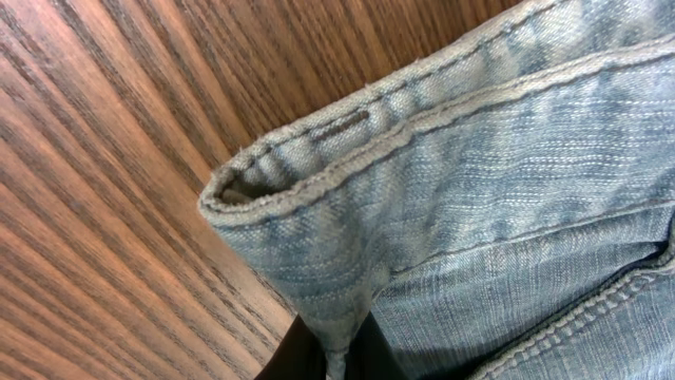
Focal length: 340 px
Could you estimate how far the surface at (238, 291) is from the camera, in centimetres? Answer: Estimated at 9.2 centimetres.
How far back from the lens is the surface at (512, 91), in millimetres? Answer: 68 millimetres.
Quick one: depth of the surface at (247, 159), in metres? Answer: Close to 0.070 metres.
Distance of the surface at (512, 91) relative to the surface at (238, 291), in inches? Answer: Straight line: 3.2 inches.
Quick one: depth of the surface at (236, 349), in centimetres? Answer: Estimated at 10.4 centimetres.
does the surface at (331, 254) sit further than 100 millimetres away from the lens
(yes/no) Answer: no
